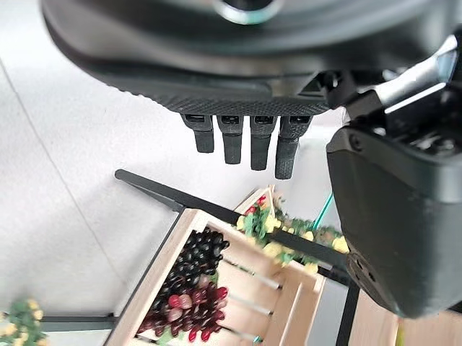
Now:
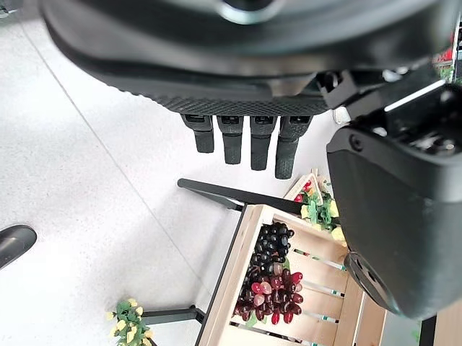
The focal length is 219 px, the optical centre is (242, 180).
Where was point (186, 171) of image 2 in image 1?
[128, 163]
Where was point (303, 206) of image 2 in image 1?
[240, 217]
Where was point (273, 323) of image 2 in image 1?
[190, 340]
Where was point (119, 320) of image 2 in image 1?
[10, 323]
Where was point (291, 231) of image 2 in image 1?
[227, 242]
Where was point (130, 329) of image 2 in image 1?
[20, 335]
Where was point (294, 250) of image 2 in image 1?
[228, 263]
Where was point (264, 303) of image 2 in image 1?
[181, 319]
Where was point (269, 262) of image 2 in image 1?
[196, 272]
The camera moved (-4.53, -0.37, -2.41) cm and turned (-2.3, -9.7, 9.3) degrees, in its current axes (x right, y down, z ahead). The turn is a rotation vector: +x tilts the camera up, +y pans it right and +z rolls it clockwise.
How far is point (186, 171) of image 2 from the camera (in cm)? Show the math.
Same point in image 1: (128, 163)
Lens distortion: small
With the camera's turn undone = (128, 163) rotated by (2.3, 9.7, -9.3) degrees = (170, 170)
Shift in x = 170 - 186 = -16 px
Pixels from centre = 170 - 242 = -72 px
Depth = (focal length * move right - pixels from centre * move ahead) / shift = (219 * (-4.53) - (-72) * (-2.41)) / (-16) = (-992.07 - 173.52) / (-16) = -1165.59 / (-16) = 72.8 cm
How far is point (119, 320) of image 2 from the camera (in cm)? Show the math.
Same point in image 1: (10, 323)
Lens distortion: too large to triangulate
Estimated depth ~ 60.5 cm
